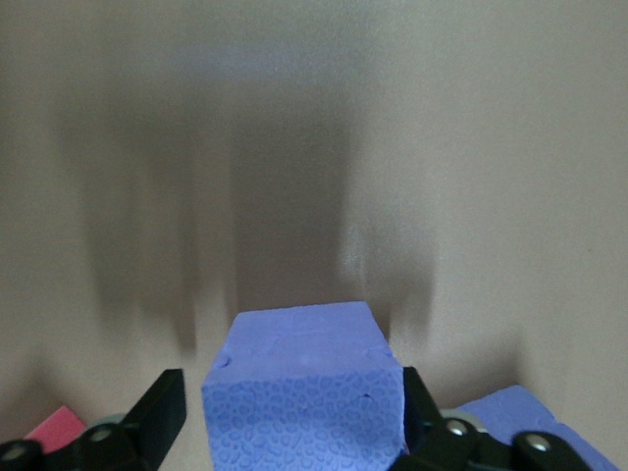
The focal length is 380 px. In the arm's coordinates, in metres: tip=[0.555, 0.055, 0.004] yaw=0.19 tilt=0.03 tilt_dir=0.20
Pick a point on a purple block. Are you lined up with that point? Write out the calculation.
Purple block: at (304, 383)
Going straight down, the gripper lands at: (291, 375)
Error right in the picture ≈ 0.006 m
Error up in the picture ≈ 0.024 m (measured in the arm's xy plane; from this camera angle, the point appears below the landing spot)
Picture right, in the arm's axes = (cos(yaw), sin(yaw)) = (cos(0.19), sin(0.19)) = (0.982, 0.189)
Picture up, in the arm's axes = (-sin(yaw), cos(yaw)) = (-0.189, 0.982)
Move = error right × picture right + error up × picture up = 0.006 × (0.982, 0.189) + 0.024 × (-0.189, 0.982) = (0.001, 0.025) m
Target = tip + move = (0.555, 0.055) + (0.001, 0.025) = (0.556, 0.080) m
Length of the move = √(0.001² + 0.025²) = 0.025 m
Lined up (within 0.02 m)? 0.025 ≥ 0.02, so no
